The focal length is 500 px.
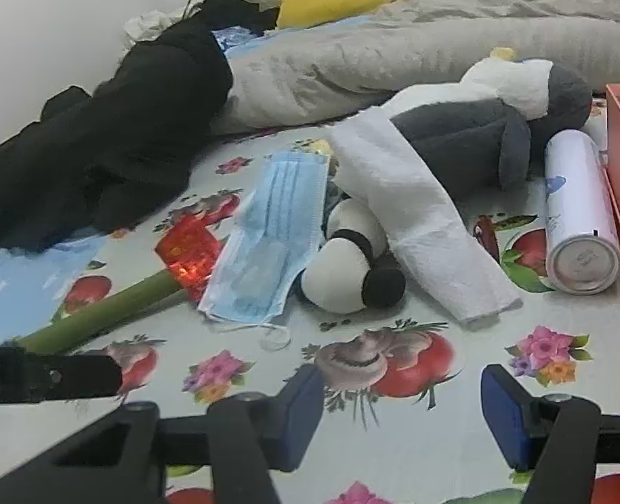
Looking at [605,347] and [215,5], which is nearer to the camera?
[605,347]

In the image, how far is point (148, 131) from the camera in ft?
2.23

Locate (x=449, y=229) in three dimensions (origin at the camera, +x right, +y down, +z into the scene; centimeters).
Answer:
(10.3, -1.7, 36.4)

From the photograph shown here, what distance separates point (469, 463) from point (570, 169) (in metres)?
0.27

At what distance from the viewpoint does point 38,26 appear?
1428 millimetres

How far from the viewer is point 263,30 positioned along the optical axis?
70.64 inches

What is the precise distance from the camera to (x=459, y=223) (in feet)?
1.19

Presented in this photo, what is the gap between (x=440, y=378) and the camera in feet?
1.05

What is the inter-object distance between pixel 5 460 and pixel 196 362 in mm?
206

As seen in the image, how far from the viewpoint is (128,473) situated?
69 millimetres

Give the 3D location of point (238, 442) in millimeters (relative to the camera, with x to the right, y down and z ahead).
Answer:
(-13, 32, 81)

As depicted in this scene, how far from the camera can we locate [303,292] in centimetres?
40.9

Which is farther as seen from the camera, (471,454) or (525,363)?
(525,363)

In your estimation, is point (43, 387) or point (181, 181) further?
point (181, 181)

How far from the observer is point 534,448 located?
0.279 ft

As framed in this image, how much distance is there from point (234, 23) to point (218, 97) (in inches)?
48.76

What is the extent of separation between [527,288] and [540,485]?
1.105 ft

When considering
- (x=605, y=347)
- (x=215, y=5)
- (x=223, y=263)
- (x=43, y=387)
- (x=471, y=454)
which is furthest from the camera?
(x=215, y=5)

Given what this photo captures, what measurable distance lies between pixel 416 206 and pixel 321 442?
0.19 meters

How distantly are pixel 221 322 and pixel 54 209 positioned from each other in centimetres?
39.5

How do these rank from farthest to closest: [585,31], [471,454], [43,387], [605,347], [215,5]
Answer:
1. [215,5]
2. [585,31]
3. [605,347]
4. [471,454]
5. [43,387]

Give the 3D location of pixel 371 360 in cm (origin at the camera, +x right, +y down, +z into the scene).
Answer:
(4.3, 7.8, 35.5)

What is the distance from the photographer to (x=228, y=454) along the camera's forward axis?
7.6cm
